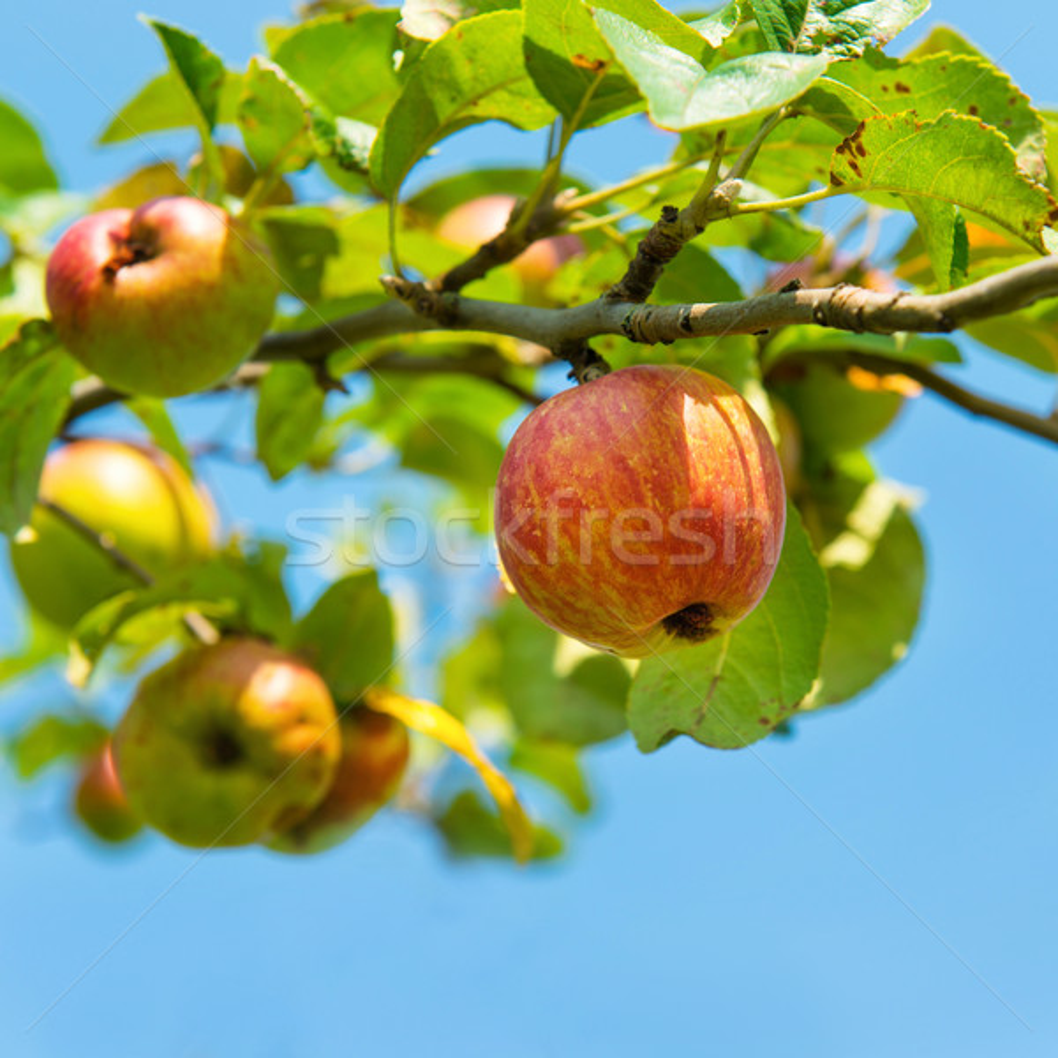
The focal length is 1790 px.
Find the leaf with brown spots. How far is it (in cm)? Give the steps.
Pixel: (942, 96)
Opposite edges: (831, 71), (1043, 122)
Size in pixels = √((1043 − 831)² + (122 − 71)²) = 218 px
Actual size ≈ 5.3 cm
Distance = focal length × actual size ÷ size in pixels = 1790 × 5.3 ÷ 218 = 43.5 cm
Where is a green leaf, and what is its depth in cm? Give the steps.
Pixel: (741, 663)
Opposite edges: (644, 752), (826, 582)
Size in pixels = √((826 − 644)² + (752 − 582)²) = 249 px
Actual size ≈ 6.5 cm
Distance = focal length × actual size ÷ size in pixels = 1790 × 6.5 ÷ 249 = 46.7 cm
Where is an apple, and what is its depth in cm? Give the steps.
Pixel: (640, 510)
Opposite edges: (510, 581), (771, 443)
Size in pixels = √((771 − 510)² + (581 − 443)²) = 295 px
Actual size ≈ 6.7 cm
Distance = focal length × actual size ÷ size in pixels = 1790 × 6.7 ÷ 295 = 40.7 cm
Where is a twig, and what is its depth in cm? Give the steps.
Pixel: (126, 565)
Opposite edges: (39, 498), (217, 640)
Size in pixels = √((217 − 39)² + (640 − 498)²) = 228 px
Actual size ≈ 7.8 cm
Distance = focal length × actual size ÷ size in pixels = 1790 × 7.8 ÷ 228 = 61.2 cm
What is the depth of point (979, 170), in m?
0.393
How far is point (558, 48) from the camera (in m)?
0.436
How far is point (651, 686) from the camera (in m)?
0.472
